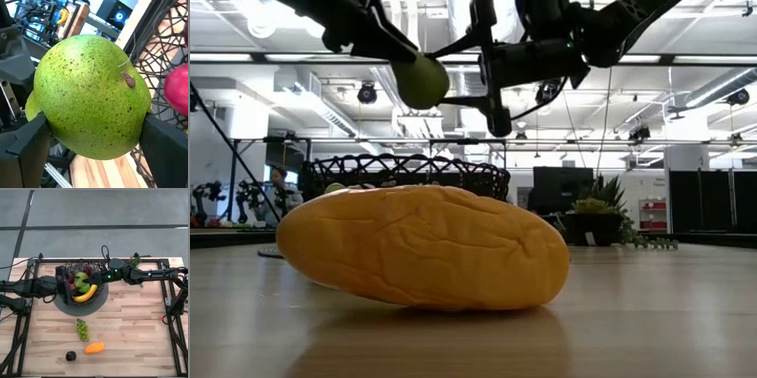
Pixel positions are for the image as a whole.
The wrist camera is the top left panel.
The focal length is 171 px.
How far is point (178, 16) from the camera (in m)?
0.394
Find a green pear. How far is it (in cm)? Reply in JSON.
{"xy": [91, 94], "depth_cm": 8.6}
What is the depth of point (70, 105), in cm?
8.7
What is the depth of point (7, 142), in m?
0.067
